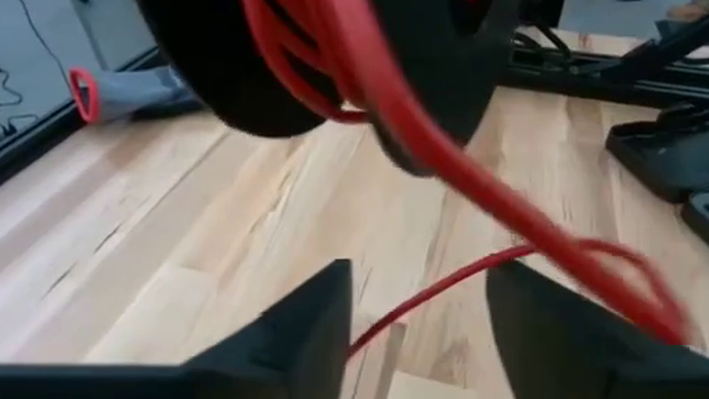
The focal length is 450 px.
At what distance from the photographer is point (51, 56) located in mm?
2430

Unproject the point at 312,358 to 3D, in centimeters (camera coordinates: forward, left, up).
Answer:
(6.5, 0.6, -2.3)

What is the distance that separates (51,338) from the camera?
286 millimetres

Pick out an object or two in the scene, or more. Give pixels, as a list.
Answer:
- disc (429, 57)

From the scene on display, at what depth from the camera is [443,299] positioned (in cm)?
29.2

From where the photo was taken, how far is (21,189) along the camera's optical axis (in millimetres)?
394

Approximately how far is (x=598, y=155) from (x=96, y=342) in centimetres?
41.8

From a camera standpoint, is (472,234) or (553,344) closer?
(553,344)

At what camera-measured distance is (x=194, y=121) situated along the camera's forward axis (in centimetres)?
46.3

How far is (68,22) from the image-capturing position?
2.758m

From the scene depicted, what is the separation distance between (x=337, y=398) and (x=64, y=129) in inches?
18.21

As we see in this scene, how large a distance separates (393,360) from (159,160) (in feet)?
0.927

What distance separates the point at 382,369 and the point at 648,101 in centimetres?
40.0

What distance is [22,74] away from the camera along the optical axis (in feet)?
7.532

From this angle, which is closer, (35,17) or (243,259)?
(243,259)

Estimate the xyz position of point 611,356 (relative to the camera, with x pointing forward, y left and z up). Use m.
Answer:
(0.058, -0.035, -0.021)

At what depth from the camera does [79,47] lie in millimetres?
2482
